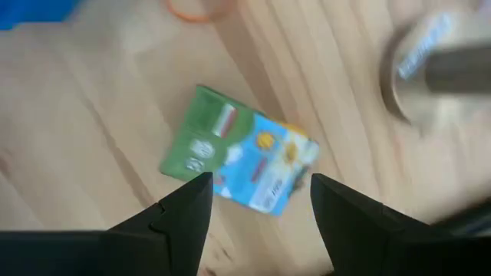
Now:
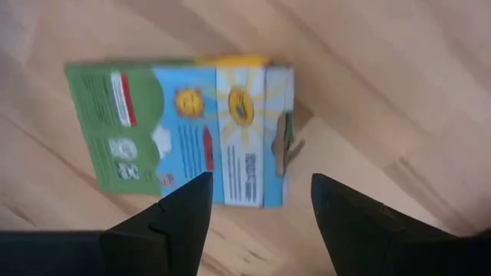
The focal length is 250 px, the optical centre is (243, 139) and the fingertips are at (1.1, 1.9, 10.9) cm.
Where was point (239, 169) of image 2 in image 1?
[270, 187]
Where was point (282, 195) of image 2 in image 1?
[283, 210]
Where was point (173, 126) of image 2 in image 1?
[247, 148]
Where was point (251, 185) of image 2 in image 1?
[271, 199]
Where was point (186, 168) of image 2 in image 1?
[238, 176]
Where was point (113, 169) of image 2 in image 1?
[183, 160]
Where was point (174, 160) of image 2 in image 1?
[233, 169]
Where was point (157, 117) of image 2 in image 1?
[240, 139]
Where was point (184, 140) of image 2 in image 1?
[249, 159]
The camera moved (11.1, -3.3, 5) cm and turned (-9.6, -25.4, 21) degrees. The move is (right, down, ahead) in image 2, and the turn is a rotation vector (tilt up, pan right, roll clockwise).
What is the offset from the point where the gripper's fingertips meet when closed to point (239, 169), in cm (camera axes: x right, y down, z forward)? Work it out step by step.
In image 1: (270, 187)
Lens distortion: small
Without the rotation = (270, 187) rotated by (9.6, 25.4, -21) degrees = (404, 112)
Disparity in x = 404 - 239 = 165 px
Pixels from centre = 404 - 243 = 161 px
Depth = (focal length * move right - pixels from centre * move ahead) / disparity = (250 * 11.1 - 161 * 5) / 165 = (2775 - 805) / 165 = 1970 / 165 = 11.9 cm
Right of the camera = (x - centre x) * depth / focal length = (239 - 243) * 11.9 / 250 = -0.2 cm
Down from the camera = (y - centre y) * depth / focal length = (169 - 139) * 11.9 / 250 = 1.4 cm
Offset = (right, down, depth) - fingertips = (-0.2, 1.4, 11.9) - (1.1, 1.9, 10.9) = (-1.3, -0.5, 1.0) cm
Between the fingers? maybe
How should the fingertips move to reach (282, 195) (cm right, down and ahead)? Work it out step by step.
In image 1: (283, 210)
Lens distortion: small
Without the rotation = (283, 210) rotated by (9.6, 25.4, -21) degrees = (430, 132)
Disparity in x = 430 - 282 = 148 px
Pixels from centre = 430 - 243 = 187 px
Depth = (focal length * move right - pixels from centre * move ahead) / disparity = (250 * 11.1 - 187 * 5) / 148 = (2775 - 935) / 148 = 1840 / 148 = 12.4 cm
Right of the camera = (x - centre x) * depth / focal length = (282 - 243) * 12.4 / 250 = 1.9 cm
Down from the camera = (y - centre y) * depth / focal length = (195 - 139) * 12.4 / 250 = 2.8 cm
Offset = (right, down, depth) - fingertips = (1.9, 2.8, 12.4) - (1.1, 1.9, 10.9) = (0.8, 0.9, 1.5) cm
Between the fingers? maybe
